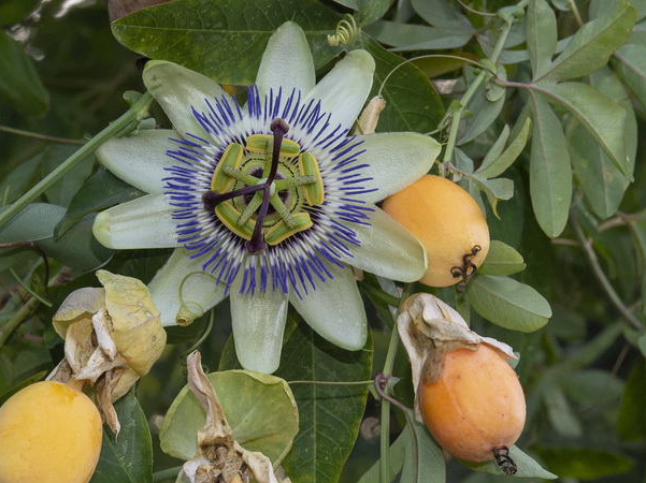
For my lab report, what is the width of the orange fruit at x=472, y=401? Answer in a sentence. I'd put it at 3cm.
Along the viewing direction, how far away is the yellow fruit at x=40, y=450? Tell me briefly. Depth: 40cm.
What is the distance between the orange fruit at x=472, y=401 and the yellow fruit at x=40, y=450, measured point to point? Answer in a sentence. It comes to 12cm.
